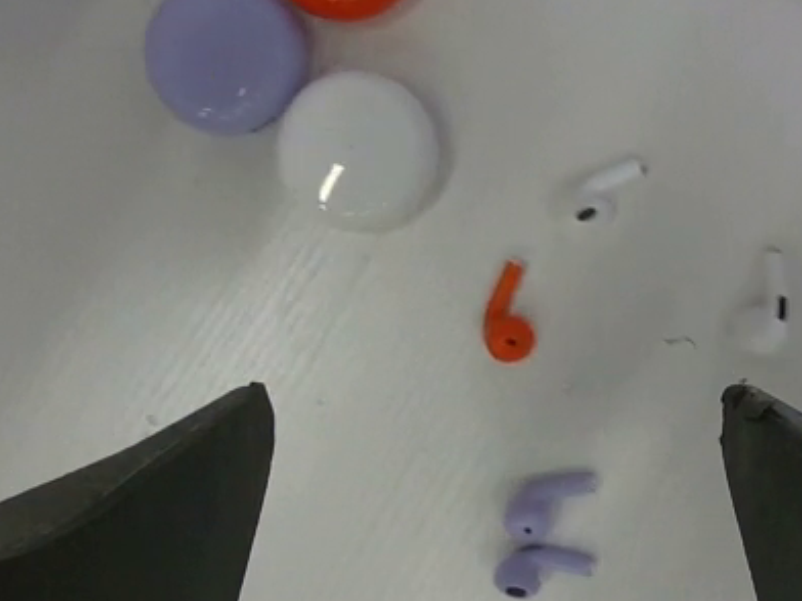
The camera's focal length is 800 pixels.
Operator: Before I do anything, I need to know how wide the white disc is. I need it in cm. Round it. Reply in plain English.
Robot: The white disc is roughly 5 centimetres across.
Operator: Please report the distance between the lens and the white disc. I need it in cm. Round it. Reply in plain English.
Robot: Relative to the camera, the white disc sits at a depth of 25 centimetres.
